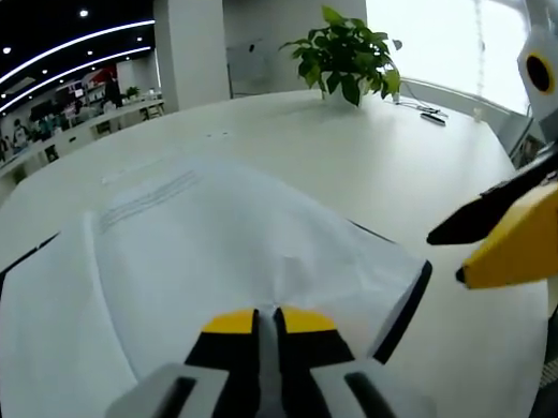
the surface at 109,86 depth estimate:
278.7 centimeters
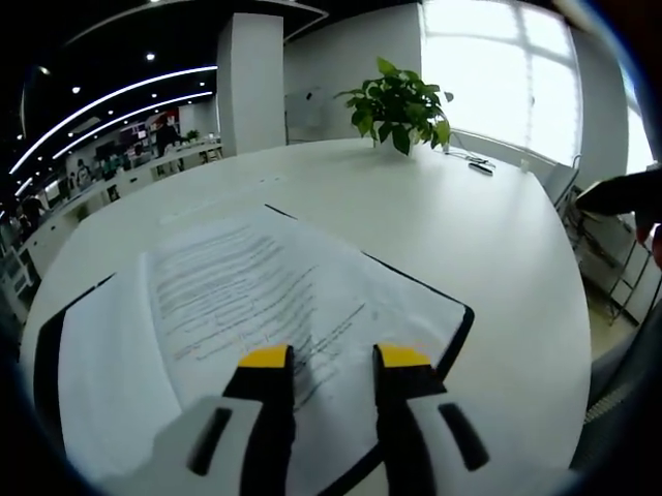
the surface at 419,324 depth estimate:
12.9 centimeters
